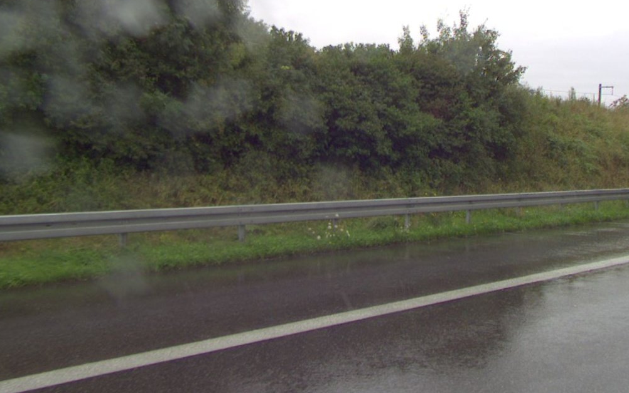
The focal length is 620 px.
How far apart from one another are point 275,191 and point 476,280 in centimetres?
796

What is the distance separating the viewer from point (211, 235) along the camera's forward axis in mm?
12083

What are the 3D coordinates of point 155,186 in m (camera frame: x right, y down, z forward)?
(-3.31, -0.22, 13.11)

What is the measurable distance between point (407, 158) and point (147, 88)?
25.8ft

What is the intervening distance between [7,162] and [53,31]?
8.24ft

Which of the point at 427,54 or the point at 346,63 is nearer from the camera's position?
the point at 346,63

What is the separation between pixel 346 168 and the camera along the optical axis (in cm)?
1650

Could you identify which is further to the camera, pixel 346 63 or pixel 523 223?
pixel 346 63

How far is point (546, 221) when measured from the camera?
49.0 ft

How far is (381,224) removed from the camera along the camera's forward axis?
1239 cm

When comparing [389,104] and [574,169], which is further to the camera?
[574,169]

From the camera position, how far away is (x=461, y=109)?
19.3 metres

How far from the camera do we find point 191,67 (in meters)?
13.5

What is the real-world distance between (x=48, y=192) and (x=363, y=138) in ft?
27.8

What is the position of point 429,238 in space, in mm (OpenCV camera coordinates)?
(2283, 790, 12307)

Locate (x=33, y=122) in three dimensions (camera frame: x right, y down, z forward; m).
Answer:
(-5.63, -1.45, 12.58)

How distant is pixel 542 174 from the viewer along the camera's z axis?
72.0 ft

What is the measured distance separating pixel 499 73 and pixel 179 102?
12.1 m

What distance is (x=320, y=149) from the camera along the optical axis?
16595 millimetres

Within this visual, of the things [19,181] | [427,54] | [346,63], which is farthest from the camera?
[427,54]

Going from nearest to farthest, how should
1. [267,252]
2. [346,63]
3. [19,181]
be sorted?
[267,252]
[19,181]
[346,63]

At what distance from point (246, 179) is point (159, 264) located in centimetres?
587

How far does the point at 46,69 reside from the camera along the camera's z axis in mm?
11958
